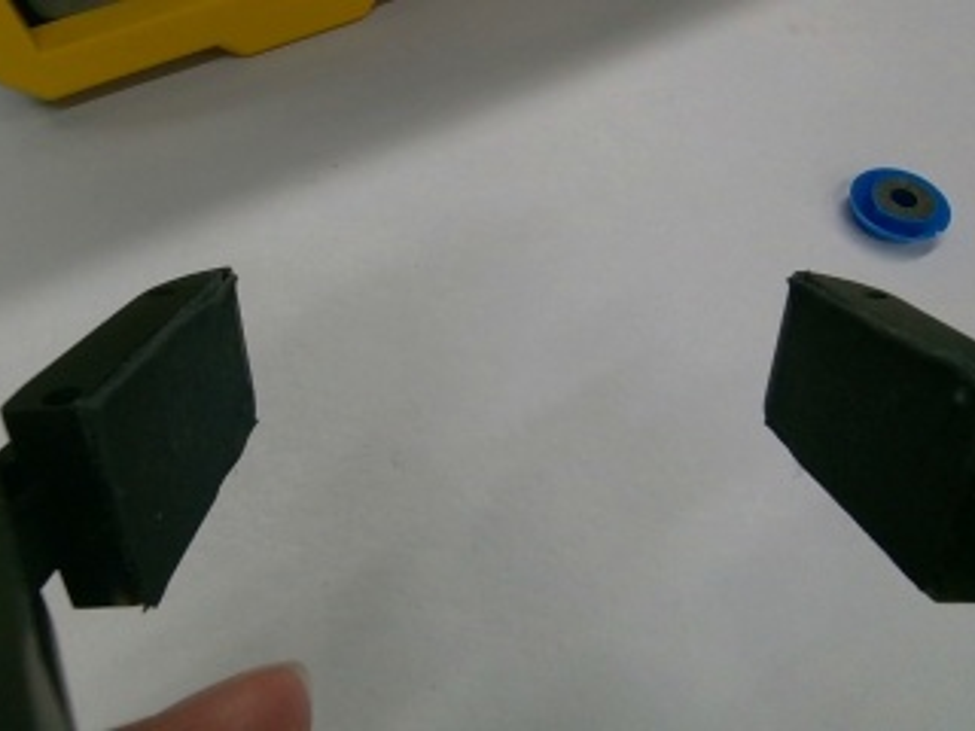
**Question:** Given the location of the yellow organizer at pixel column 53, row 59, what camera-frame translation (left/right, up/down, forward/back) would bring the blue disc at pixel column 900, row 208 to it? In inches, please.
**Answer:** left 10, up 2, forward 0

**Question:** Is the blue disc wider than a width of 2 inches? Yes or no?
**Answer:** no

